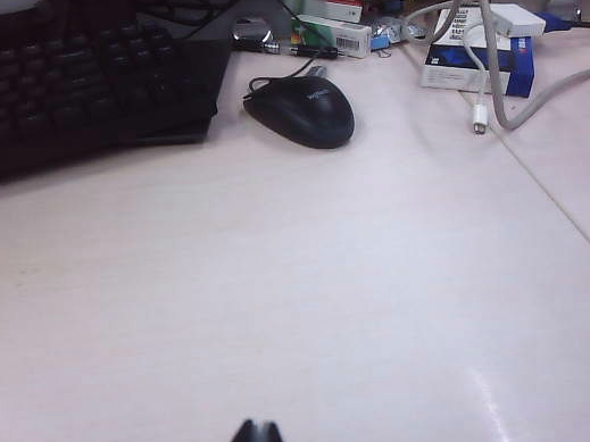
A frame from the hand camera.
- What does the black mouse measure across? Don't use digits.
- six centimetres
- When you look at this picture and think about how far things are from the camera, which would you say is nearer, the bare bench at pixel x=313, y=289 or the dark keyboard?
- the bare bench
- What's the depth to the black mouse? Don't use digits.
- thirty-nine centimetres
